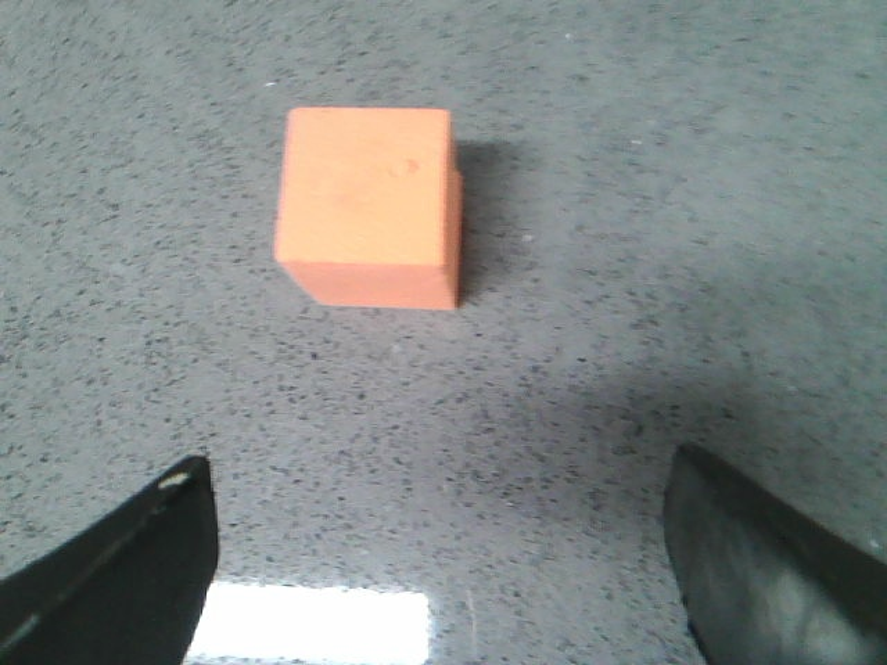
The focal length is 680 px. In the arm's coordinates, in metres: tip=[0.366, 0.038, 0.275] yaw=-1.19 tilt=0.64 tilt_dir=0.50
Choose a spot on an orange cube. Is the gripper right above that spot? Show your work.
Orange cube: pixel (370, 183)
Spot straight below the gripper: (491, 504)
Gap right in the picture ~ -0.037 m
Gap up in the picture ~ 0.112 m
Picture right, in the arm's axes = (cos(yaw), sin(yaw)) = (cos(-1.19), sin(-1.19)) = (0.372, -0.928)
Picture up, in the arm's axes = (-sin(yaw), cos(yaw)) = (0.928, 0.372)
Move = gap right * picture right + gap up * picture up = -0.037 * (0.372, -0.928) + 0.112 * (0.928, 0.372) = (0.090, 0.076) m
Target = tip + move = (0.366, 0.038) + (0.090, 0.076) = (0.456, 0.114) m
Length of the move = sqrt(0.090**2 + 0.076**2) = 0.118 m
Lined up (within 0.02 m)? 0.118 >= 0.02, so no
